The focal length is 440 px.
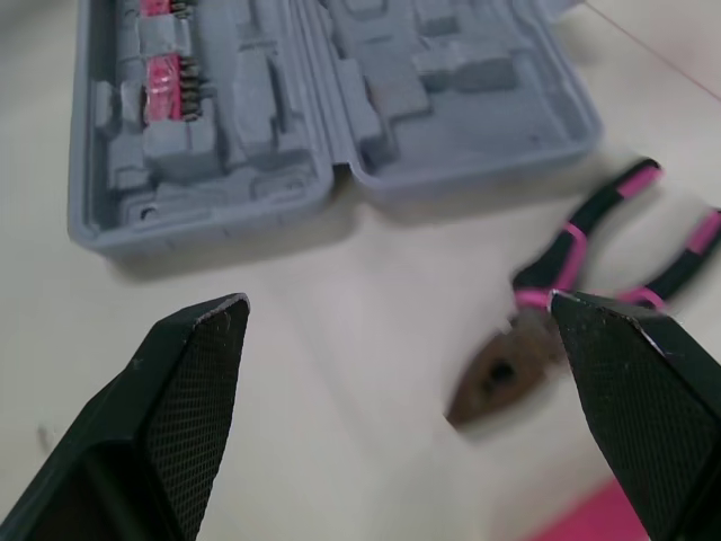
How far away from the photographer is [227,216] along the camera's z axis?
0.636 ft

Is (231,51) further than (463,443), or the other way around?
(231,51)

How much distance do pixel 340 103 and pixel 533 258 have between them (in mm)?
121

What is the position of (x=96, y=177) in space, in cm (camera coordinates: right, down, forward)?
(-12.9, -4.5, 21.2)

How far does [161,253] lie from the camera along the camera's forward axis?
20.4 cm

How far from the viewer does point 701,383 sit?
0.061 metres

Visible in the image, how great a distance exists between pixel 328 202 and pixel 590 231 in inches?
4.75

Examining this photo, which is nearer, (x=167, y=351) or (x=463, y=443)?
(x=167, y=351)

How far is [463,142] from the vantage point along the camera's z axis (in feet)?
0.751

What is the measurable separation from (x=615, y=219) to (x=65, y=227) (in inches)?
10.60

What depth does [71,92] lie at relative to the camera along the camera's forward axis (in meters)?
0.245

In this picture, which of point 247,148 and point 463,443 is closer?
point 463,443

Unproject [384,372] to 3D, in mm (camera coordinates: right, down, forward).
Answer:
(9, 43, 186)

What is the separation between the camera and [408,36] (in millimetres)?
256

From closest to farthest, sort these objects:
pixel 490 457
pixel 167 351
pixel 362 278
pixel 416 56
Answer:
pixel 167 351 < pixel 490 457 < pixel 362 278 < pixel 416 56

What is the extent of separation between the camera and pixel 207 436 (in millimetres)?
74

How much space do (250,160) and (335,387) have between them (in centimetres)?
11.7

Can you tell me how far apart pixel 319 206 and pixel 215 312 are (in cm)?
12.2

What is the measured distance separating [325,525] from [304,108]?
7.31 inches

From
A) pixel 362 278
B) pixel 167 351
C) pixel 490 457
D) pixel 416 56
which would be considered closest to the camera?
pixel 167 351

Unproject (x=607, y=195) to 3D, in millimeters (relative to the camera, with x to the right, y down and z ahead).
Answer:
(113, -34, 201)

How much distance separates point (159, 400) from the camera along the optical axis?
6.0cm

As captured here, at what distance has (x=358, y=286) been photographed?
0.659 feet
